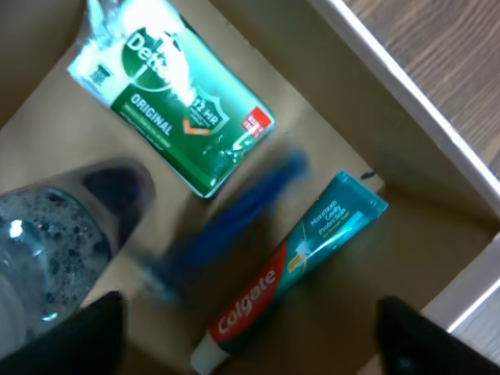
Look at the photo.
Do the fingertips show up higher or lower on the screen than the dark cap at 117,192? The fingertips are lower in the photo.
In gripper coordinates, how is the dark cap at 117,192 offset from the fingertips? 0.058 m to the left, 0.007 m up and 0.058 m forward, relative to the hand.
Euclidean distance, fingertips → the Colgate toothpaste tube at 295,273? My estimate: 0.104 m.
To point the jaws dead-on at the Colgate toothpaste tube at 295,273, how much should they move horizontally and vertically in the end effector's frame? To line the gripper up with the Colgate toothpaste tube at 295,273 in its own frame, it should move 0.025 m to the right and 0.057 m down.
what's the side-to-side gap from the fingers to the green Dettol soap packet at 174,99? 0.036 m to the left.
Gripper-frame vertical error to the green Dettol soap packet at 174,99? For the arm to point straight at the green Dettol soap packet at 174,99, its up/down shift in the tool frame is 0.040 m up.
